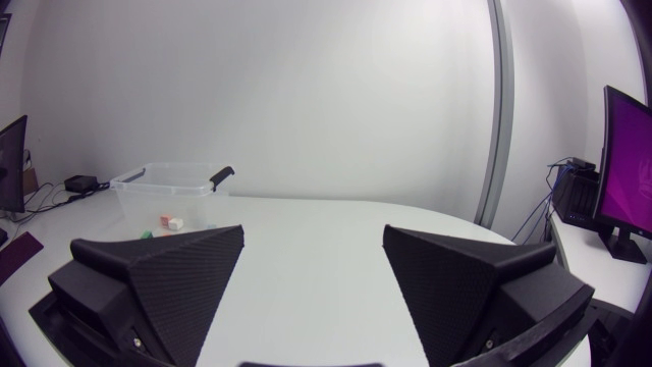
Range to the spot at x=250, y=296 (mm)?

approximately 359mm

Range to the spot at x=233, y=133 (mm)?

approximately 761mm

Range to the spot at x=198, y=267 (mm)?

approximately 63mm

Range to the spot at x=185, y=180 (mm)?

approximately 547mm

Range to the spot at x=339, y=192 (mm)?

approximately 821mm

